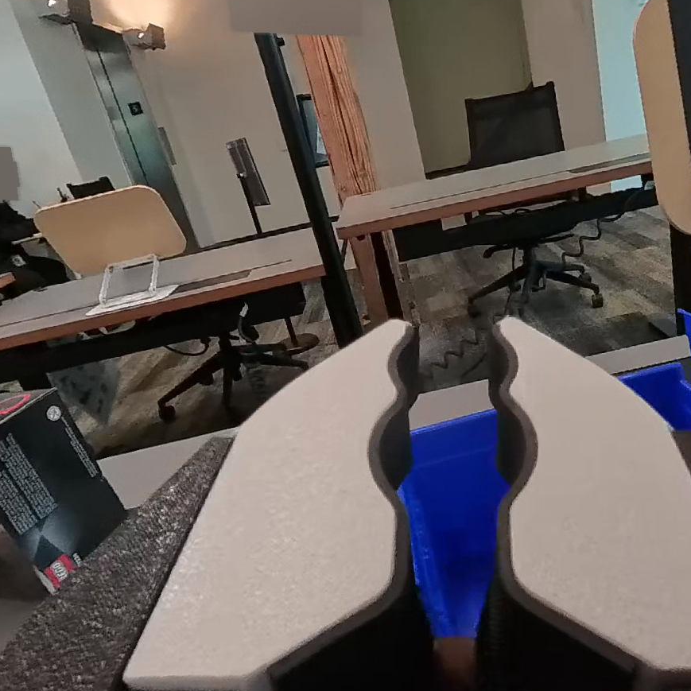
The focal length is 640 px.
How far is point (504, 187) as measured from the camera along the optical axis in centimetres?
183.3

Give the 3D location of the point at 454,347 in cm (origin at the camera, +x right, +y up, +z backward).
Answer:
(50.4, -1.8, -284.3)

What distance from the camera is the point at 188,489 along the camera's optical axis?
90 mm

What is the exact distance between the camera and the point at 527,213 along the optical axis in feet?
5.940

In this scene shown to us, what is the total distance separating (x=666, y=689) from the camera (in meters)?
0.057

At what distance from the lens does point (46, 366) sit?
6.562 ft

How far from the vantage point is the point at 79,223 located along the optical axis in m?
1.917

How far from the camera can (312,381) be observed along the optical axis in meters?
0.110

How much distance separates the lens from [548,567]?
0.231 feet

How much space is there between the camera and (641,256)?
3416 mm

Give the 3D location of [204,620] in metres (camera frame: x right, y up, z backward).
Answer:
(-0.015, -0.030, -0.072)

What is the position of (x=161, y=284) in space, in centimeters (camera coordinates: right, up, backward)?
(-53.3, 17.7, -207.7)
